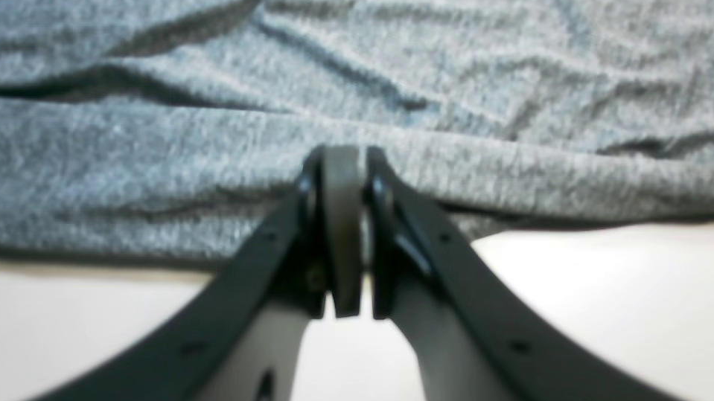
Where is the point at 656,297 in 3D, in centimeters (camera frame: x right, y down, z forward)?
(13.8, 4.5, 18.5)

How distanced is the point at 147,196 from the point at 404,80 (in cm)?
13.7

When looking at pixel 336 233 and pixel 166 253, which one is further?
pixel 166 253

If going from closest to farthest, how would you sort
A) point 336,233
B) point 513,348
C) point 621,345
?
point 513,348, point 336,233, point 621,345

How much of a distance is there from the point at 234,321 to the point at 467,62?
19.2cm

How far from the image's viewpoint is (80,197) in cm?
19.5

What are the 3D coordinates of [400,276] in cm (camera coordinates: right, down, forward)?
(1.0, 1.7, 8.9)

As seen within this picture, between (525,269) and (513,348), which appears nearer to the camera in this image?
(513,348)

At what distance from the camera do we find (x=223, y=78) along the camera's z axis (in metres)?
0.212

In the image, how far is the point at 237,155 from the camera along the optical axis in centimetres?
19.5

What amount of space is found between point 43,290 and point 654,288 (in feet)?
0.940

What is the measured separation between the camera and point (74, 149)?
0.200 metres

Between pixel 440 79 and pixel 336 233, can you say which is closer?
pixel 336 233

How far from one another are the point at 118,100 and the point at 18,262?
0.300ft

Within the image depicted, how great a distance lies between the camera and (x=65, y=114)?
203mm

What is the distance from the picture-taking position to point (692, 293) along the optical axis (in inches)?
7.28

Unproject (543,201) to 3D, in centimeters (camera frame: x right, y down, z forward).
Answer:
(8.7, 0.0, 19.0)

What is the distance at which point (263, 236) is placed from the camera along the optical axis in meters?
0.085

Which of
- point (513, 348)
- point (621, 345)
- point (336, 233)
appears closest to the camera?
point (513, 348)

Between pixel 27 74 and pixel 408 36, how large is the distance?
198 millimetres

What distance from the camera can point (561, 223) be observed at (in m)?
0.194

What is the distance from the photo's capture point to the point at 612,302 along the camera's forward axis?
0.185 m

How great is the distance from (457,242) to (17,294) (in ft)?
0.706
